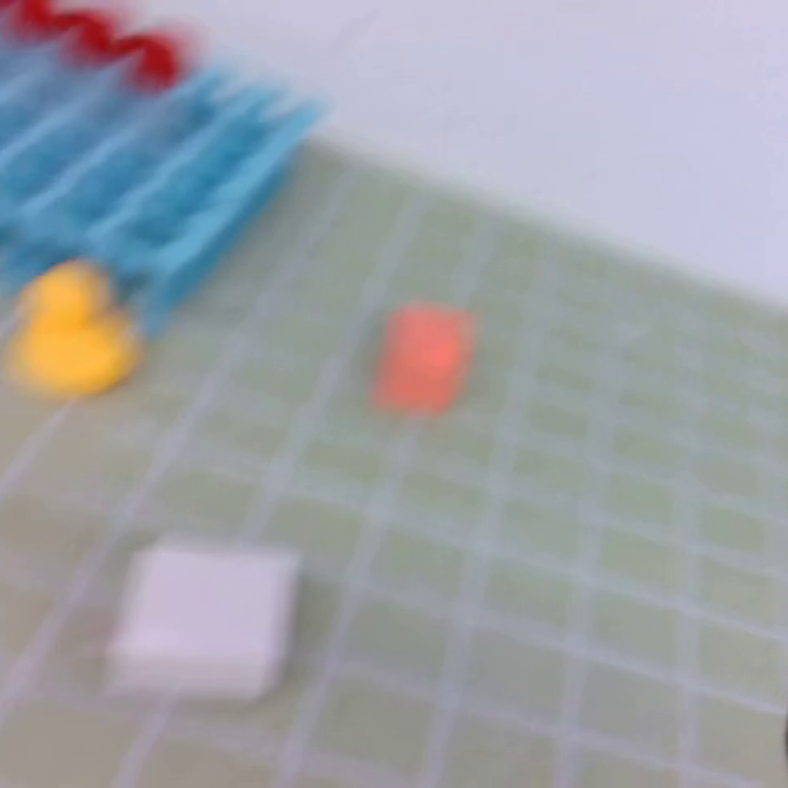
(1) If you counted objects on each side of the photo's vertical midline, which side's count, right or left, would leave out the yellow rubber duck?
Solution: right
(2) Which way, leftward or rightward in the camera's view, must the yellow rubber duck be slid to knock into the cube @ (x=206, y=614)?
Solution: rightward
